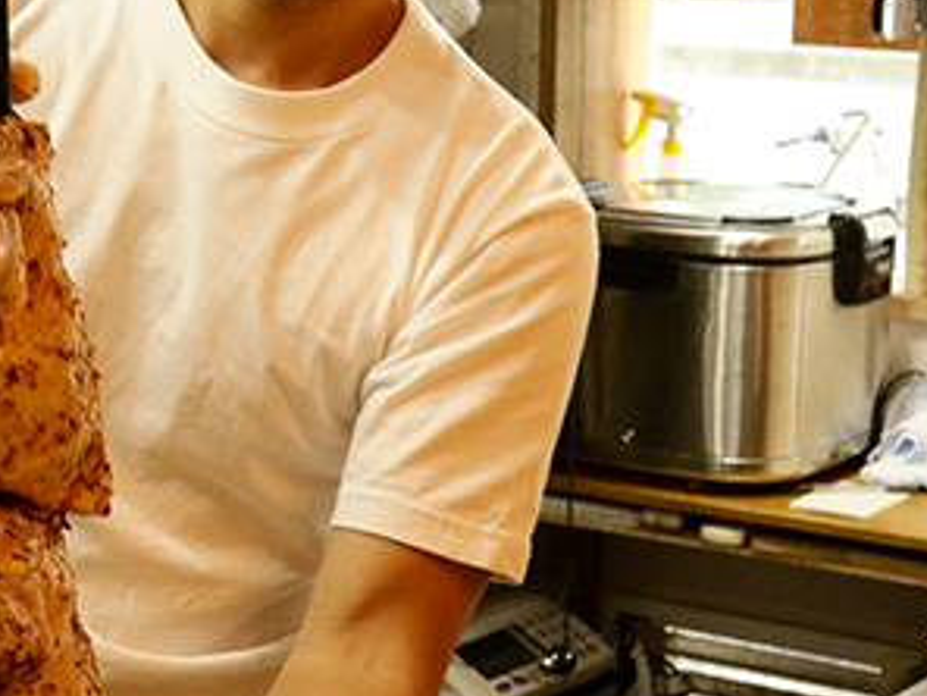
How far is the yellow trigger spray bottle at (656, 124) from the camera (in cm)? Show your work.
Endpoints: (658, 91), (658, 177)
True size ≈ 15.5 cm
Apparent size = 177 − 91 = 86 px
Focal length ≈ 2420 px
Depth = focal length × true size ÷ apparent size = 2420 × 15.5 ÷ 86 = 436.2 cm
